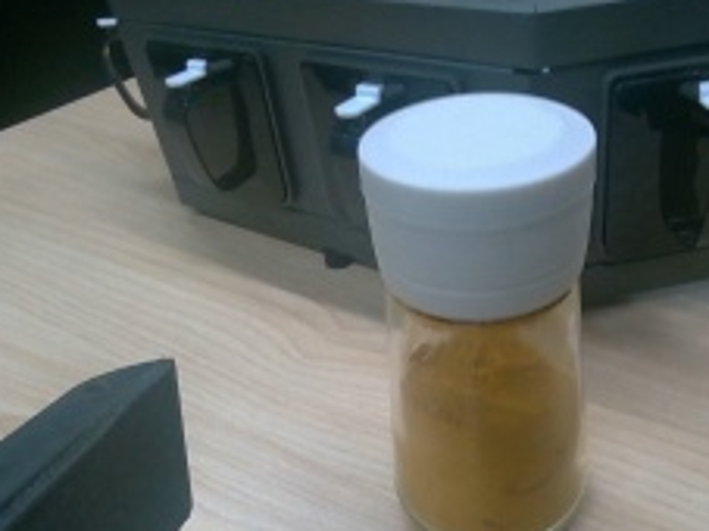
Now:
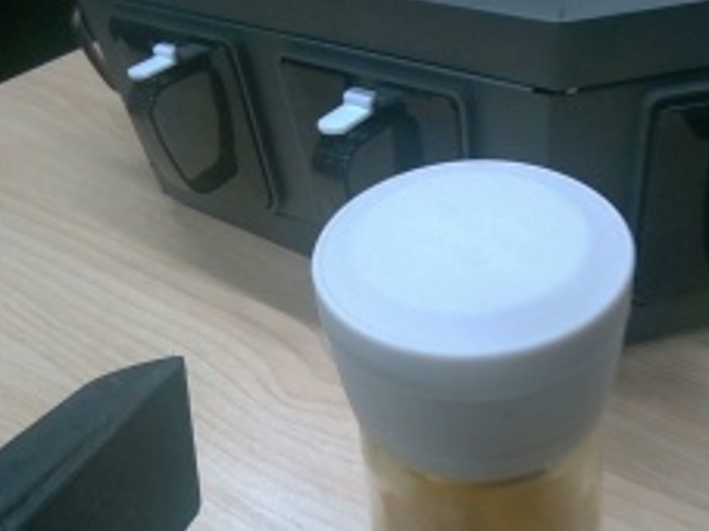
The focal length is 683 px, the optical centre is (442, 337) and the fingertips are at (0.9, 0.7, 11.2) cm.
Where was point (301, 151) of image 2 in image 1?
[314, 146]
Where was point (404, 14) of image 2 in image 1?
[406, 16]
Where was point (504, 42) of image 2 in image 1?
[490, 32]
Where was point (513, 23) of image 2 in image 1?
[497, 17]
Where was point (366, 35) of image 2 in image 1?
[375, 37]
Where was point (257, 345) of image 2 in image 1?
[274, 320]
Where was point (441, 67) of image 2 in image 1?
[438, 59]
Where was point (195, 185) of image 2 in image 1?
[218, 184]
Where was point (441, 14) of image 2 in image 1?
[438, 14]
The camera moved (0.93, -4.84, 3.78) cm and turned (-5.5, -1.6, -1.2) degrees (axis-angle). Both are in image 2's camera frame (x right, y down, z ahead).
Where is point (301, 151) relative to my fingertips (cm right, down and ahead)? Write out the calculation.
In image 1: (314, 146)
Lens distortion: small
Corrected for the turn = (314, 146) rotated by (5.5, 1.6, 1.2) degrees = (335, 72)
Disparity in y = 72 - 151 = -79 px
Pixels from centre = 72 - 337 = -265 px
Depth = (focal length · move down - pixels from centre · move ahead) / disparity = (683 · (-4.84) - (-265) · 3.78) / (-79) = (-3305.72 - (-1001.7)) / (-79) = -2304.02 / (-79) = 29.2 cm
Right of the camera = (x - centre x) · depth / focal length = (301 - 442) · 29.2 / 683 = -6.0 cm
Down from the camera = (y - centre y) · depth / focal length = (151 - 337) · 29.2 / 683 = -8.0 cm
Offset = (right, down, depth) - fingertips = (-6.0, -8.0, 29.2) - (0.9, 0.7, 11.2) = (-6.9, -8.7, 18.0) cm
If I closed now, would that point be between the fingertips? no
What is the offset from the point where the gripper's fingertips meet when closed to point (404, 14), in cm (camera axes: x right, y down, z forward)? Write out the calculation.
In image 1: (406, 16)
Lens distortion: small
Corrected for the turn = (406, 16) rotated by (5.5, 1.6, 1.2) degrees = (432, -68)
Disparity in y = -68 - 14 = -82 px
Pixels from centre = -68 - 337 = -405 px
Depth = (focal length · move down - pixels from centre · move ahead) / disparity = (683 · (-4.84) - (-405) · 3.78) / (-82) = (-3305.72 - (-1530.9)) / (-82) = -1774.82 / (-82) = 21.6 cm
Right of the camera = (x - centre x) · depth / focal length = (404 - 442) · 21.6 / 683 = -1.2 cm
Down from the camera = (y - centre y) · depth / focal length = (14 - 337) · 21.6 / 683 = -10.2 cm
Offset = (right, down, depth) - fingertips = (-1.2, -10.2, 21.6) - (0.9, 0.7, 11.2) = (-2.1, -10.9, 10.4) cm
If I closed now, would that point be between the fingertips? no
